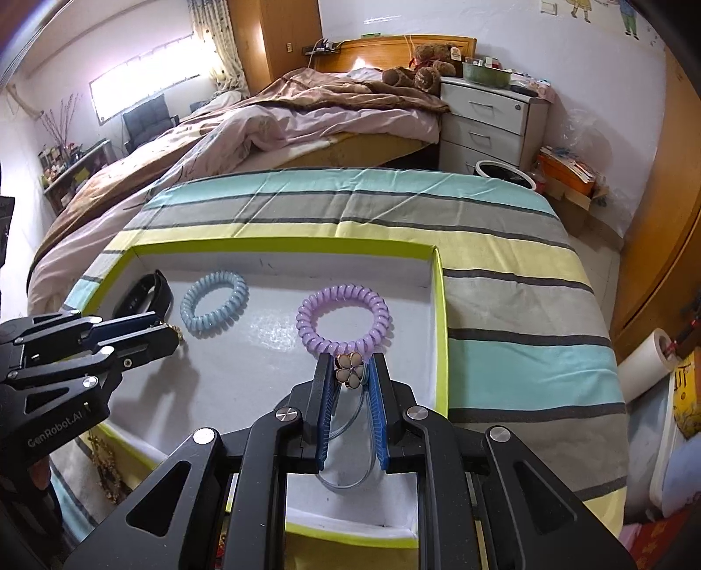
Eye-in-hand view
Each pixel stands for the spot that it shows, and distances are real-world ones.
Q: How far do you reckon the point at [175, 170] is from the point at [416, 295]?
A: 0.683 m.
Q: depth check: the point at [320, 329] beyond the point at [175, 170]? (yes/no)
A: No.
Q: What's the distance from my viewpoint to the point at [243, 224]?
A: 0.248 m.
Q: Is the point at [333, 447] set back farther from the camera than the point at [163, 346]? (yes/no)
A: No.
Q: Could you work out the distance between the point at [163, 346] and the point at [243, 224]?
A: 0.154 m.
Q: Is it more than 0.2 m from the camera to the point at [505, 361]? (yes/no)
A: No.
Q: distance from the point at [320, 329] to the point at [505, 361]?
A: 0.110 m.
